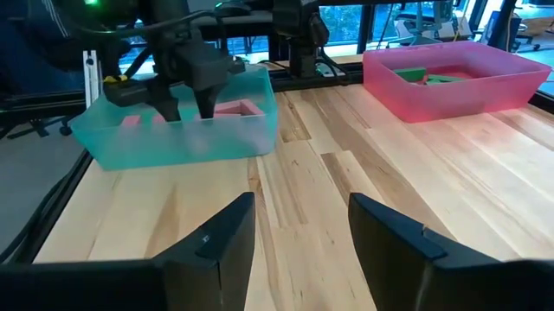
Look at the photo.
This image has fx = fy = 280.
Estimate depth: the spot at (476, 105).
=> 455 mm
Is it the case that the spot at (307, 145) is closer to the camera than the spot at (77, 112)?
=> Yes
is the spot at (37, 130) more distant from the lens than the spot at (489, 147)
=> Yes
